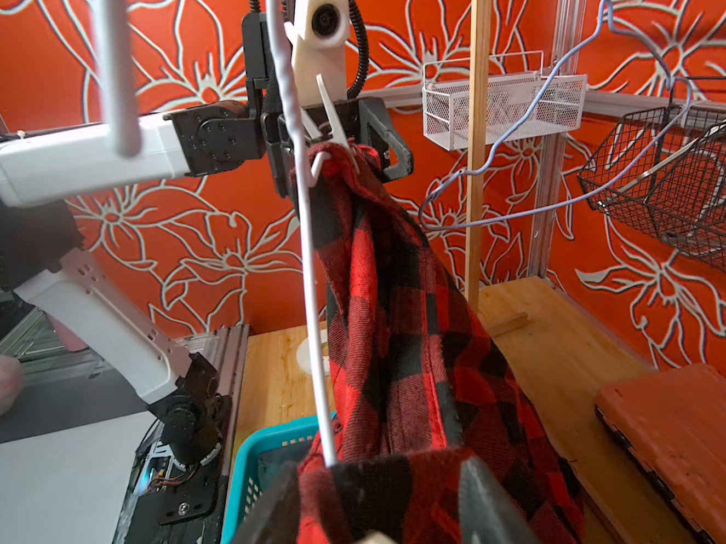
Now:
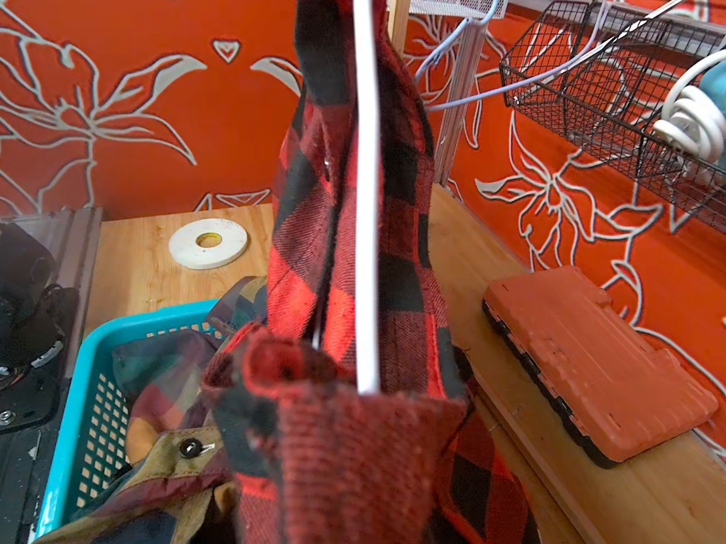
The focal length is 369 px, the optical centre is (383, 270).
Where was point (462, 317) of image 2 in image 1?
[572, 423]
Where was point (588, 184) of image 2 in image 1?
[705, 274]
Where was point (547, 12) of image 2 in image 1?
[624, 118]
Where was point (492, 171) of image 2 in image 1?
[593, 261]
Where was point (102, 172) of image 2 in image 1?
[250, 297]
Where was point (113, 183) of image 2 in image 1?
[257, 304]
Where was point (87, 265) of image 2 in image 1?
[238, 374]
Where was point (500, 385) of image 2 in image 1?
[624, 508]
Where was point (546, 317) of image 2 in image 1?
[672, 428]
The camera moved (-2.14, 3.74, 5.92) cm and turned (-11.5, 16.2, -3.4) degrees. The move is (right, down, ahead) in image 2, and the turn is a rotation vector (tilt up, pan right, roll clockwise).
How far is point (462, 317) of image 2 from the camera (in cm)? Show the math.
In image 1: (572, 423)
Lens distortion: small, but non-square pixels can throw off triangulation
Depth by eye: about 59.5 cm
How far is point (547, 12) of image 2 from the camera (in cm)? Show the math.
In image 1: (624, 118)
Lens distortion: small, but non-square pixels can throw off triangulation
Depth by eye: about 59.8 cm
